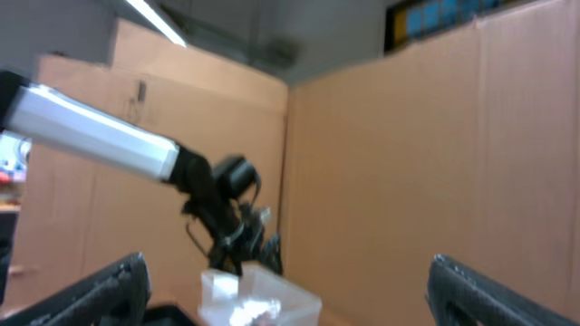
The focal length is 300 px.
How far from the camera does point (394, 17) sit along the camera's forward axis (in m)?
2.183

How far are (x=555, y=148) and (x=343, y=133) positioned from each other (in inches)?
19.34

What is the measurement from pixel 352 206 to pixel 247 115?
0.489m

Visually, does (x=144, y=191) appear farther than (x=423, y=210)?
Yes

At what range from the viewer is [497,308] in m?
0.064

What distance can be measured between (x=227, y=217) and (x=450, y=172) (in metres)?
0.483

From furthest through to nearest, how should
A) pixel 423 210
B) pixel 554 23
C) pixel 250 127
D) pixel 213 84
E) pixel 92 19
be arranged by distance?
pixel 92 19, pixel 250 127, pixel 213 84, pixel 423 210, pixel 554 23

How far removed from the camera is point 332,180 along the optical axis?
914 mm

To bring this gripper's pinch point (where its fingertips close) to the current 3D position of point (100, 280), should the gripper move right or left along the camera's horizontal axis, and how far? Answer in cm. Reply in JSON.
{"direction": "left", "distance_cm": 4.7}

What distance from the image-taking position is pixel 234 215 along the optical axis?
0.513m

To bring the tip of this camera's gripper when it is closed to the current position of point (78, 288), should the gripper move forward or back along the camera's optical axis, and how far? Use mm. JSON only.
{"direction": "back", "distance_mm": 27}

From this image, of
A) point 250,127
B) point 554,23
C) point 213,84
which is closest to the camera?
point 554,23

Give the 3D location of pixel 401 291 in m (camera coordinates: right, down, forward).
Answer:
(0.274, 0.312, 0.704)

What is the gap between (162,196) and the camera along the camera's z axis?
0.901 meters

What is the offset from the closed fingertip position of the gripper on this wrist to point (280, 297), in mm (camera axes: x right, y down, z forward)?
(-19, 334, 703)

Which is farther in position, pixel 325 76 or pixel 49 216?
pixel 325 76

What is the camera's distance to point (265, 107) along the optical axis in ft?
3.600

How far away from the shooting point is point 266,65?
10.210ft

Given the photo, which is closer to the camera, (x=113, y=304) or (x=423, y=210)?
(x=113, y=304)

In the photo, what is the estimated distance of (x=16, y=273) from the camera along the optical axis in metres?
0.713

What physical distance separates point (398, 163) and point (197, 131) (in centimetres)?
61.6

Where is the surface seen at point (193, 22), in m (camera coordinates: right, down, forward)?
(-0.877, -1.306, 2.729)

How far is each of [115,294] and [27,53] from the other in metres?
2.854

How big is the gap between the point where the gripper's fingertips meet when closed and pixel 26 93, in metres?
0.376

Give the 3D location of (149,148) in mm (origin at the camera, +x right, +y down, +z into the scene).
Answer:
(-190, -19, 405)

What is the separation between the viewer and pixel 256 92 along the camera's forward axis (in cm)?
107.5

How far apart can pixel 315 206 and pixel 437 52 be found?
553mm
